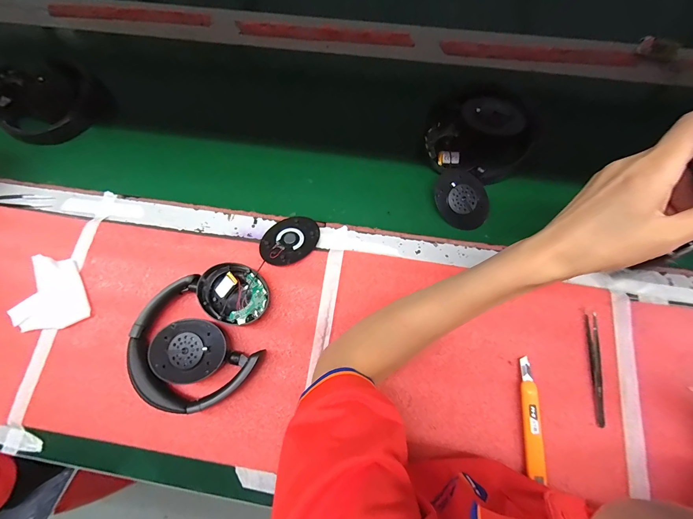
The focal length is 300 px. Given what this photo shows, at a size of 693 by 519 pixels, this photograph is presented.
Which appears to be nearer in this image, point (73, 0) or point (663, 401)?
point (663, 401)

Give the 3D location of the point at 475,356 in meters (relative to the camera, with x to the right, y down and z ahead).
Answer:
(0.156, 0.118, 0.361)

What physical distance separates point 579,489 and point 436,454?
15.1cm

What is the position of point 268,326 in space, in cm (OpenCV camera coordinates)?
(-9.9, 8.5, 37.7)

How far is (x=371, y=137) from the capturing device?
857 millimetres

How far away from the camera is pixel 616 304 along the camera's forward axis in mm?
371

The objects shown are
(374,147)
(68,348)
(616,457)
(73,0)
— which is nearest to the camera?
(616,457)

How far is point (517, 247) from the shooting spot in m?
0.231

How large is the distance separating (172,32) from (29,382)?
1.917 feet

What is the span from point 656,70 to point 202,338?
0.769 metres

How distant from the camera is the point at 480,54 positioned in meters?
0.502

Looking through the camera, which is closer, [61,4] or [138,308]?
[138,308]

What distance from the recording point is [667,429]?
326 millimetres

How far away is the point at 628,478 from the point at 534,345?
6.17 inches

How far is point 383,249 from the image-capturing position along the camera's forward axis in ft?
1.342

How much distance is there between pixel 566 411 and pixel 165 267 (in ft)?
1.727

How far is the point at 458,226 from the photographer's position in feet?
1.351

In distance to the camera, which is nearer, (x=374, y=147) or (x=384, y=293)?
(x=384, y=293)

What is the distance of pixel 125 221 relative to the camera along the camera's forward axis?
1.395ft

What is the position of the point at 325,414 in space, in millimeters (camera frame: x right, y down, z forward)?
(-16, 121, 231)

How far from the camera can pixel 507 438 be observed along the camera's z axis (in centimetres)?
33.4

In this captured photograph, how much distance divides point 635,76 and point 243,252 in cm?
66.7

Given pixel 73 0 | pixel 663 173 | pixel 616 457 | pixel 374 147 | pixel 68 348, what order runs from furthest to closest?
pixel 374 147 > pixel 73 0 > pixel 68 348 > pixel 616 457 > pixel 663 173
